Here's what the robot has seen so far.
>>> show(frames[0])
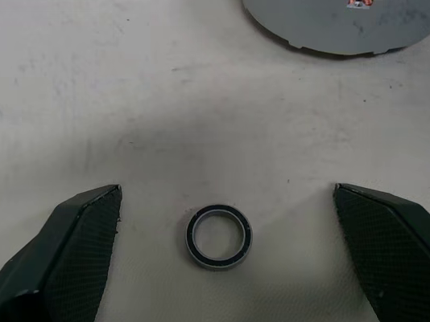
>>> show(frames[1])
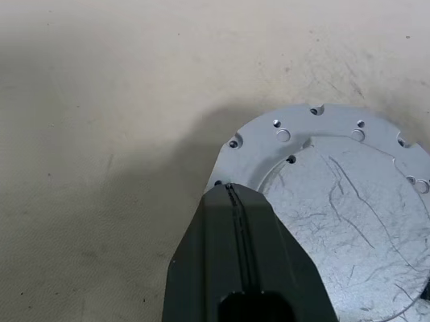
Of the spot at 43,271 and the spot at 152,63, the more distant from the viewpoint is the spot at 152,63.
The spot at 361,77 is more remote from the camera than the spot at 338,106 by 7.2 cm.
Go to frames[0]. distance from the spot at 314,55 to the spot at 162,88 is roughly 6.6 cm
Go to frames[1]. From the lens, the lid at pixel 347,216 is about 10.0 cm away.
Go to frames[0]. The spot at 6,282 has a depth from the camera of 5.6 cm.
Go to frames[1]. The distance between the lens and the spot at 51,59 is 12.9 cm.
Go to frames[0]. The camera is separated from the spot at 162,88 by 12.6 cm.
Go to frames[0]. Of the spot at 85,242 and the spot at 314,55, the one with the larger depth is the spot at 314,55.
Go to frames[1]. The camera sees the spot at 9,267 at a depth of 9.6 cm.
